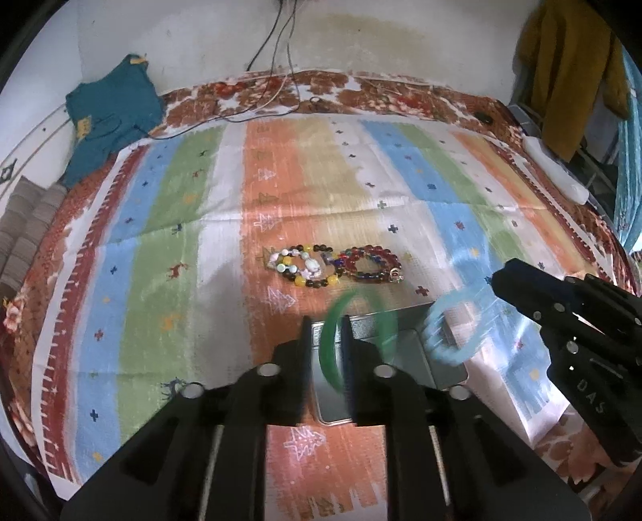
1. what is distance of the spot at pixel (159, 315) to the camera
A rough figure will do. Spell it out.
Twenty-five centimetres.
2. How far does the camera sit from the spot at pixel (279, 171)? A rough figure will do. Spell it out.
Forty-four centimetres.
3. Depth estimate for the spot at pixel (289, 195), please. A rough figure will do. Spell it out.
Forty centimetres.
